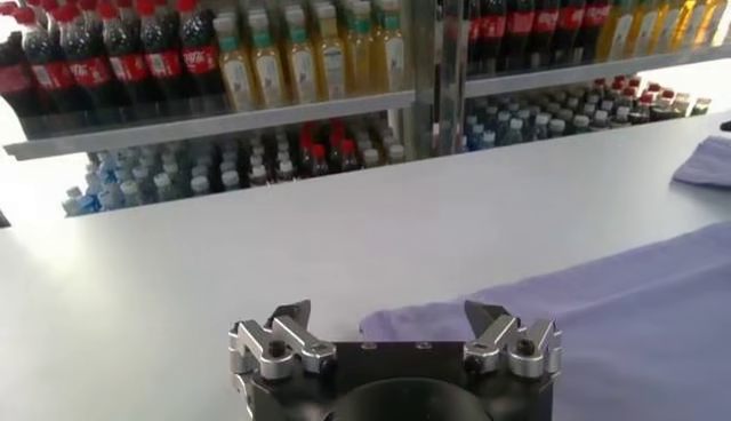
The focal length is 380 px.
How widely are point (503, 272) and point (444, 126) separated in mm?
632

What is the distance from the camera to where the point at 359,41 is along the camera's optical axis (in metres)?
0.842

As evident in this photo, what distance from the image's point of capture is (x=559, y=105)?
1167 millimetres

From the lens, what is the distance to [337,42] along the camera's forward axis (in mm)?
829

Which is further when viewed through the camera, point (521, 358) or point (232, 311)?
point (232, 311)

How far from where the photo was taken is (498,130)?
41.79 inches

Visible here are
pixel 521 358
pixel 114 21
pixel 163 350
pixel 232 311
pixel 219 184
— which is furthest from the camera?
pixel 219 184

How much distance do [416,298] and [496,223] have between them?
0.111m

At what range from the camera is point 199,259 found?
0.996ft

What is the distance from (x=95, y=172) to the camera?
988mm

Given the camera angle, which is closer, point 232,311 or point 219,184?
point 232,311

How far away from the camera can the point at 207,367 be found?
22.0cm

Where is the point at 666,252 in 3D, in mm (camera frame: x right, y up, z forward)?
(224, -26, 277)

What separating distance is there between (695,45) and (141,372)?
1.448m

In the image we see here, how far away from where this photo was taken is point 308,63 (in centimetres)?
83.1

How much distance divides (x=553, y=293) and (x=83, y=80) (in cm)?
90.8

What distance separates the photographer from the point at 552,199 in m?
0.344

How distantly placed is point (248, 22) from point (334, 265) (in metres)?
0.710

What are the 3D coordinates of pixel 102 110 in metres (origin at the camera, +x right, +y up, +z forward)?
(-0.556, 0.223, 0.788)

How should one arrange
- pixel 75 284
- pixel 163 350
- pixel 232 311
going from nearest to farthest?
pixel 163 350 → pixel 232 311 → pixel 75 284

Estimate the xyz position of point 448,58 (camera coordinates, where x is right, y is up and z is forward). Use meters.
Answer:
(0.173, 0.329, 0.787)

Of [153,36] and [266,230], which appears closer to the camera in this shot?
[266,230]

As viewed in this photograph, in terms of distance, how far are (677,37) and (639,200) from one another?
3.375 feet
